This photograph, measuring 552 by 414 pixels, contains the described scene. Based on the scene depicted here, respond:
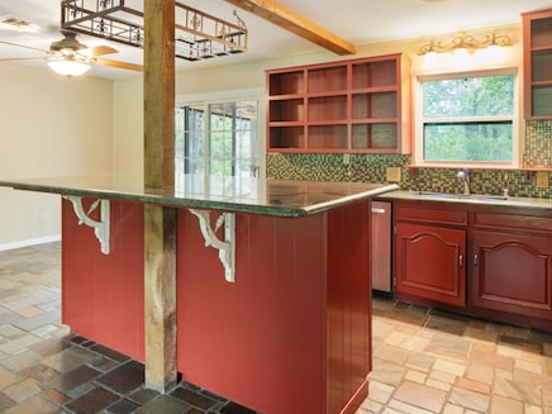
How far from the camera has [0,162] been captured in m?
5.18

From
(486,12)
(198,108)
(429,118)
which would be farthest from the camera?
(198,108)

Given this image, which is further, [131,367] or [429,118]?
[429,118]

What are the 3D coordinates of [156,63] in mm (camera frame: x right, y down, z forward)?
(-638, -763, 2240)

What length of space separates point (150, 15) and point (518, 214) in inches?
109

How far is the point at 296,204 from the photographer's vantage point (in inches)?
57.4

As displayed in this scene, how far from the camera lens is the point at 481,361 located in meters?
2.71

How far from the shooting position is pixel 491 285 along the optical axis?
10.8 ft

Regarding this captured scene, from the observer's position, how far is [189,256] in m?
2.25

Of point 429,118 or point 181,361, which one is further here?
point 429,118

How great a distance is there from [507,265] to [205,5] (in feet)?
9.66

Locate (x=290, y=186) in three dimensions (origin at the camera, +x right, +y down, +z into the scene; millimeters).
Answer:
(75, -109, 2278)

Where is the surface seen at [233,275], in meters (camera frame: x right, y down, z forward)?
(-0.20, 0.32, 2.07)

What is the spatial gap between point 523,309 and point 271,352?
212 cm

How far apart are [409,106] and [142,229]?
2784 millimetres

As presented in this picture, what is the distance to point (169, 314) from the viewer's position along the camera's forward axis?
230cm

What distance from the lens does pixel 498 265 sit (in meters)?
3.24

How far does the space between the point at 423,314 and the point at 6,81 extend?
5.31 m

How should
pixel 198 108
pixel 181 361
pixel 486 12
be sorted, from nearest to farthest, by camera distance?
1. pixel 181 361
2. pixel 486 12
3. pixel 198 108

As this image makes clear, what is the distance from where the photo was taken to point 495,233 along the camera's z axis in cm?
322

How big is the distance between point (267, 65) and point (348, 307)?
3.62 meters

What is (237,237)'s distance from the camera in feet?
6.72

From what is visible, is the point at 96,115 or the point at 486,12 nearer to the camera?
the point at 486,12
